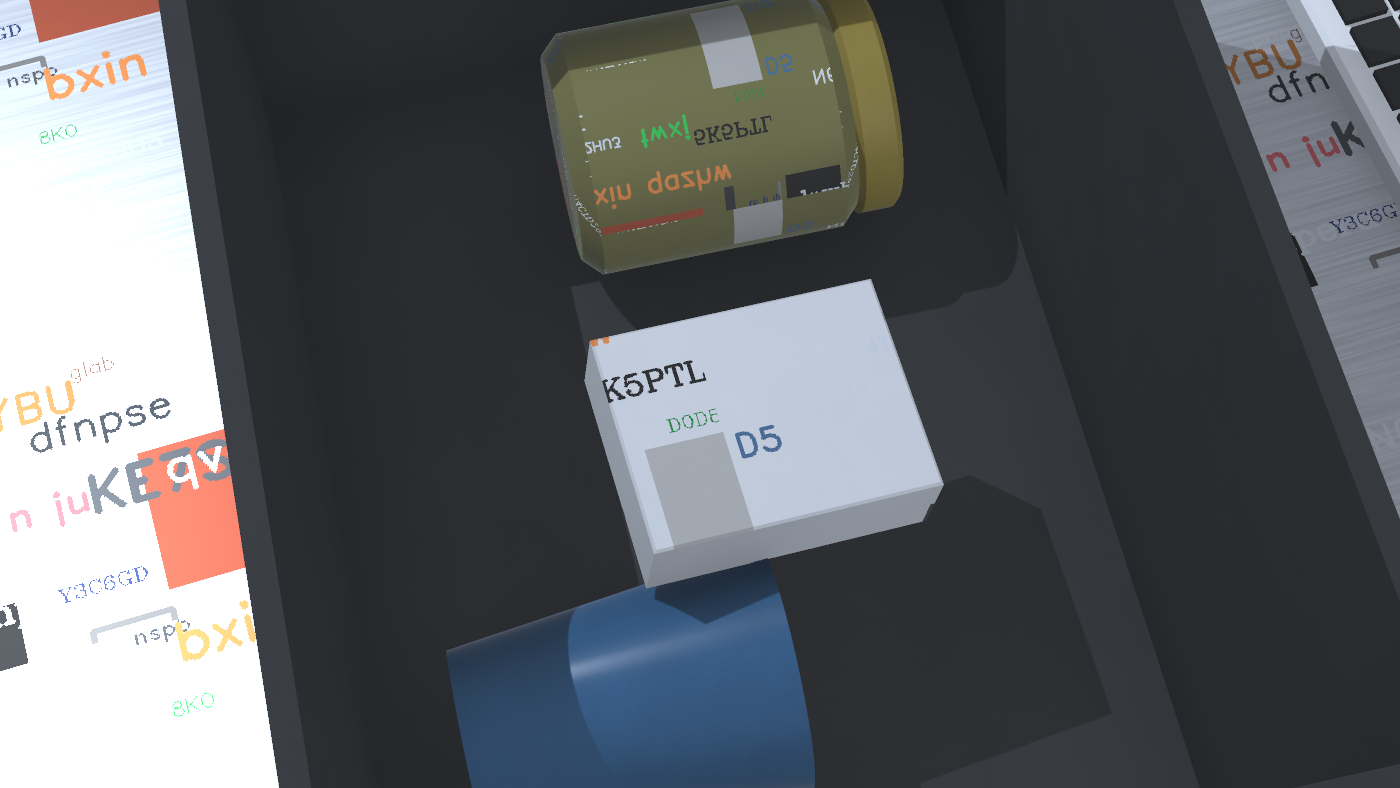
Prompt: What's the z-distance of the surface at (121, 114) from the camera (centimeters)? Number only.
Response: 87.3

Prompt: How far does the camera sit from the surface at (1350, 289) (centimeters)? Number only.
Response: 83.7

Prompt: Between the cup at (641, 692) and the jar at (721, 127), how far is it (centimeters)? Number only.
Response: 18.8

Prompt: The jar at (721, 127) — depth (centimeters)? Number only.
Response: 77.6

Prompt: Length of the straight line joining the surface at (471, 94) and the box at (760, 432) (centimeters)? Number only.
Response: 22.6

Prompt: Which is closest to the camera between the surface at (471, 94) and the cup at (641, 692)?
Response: cup at (641, 692)

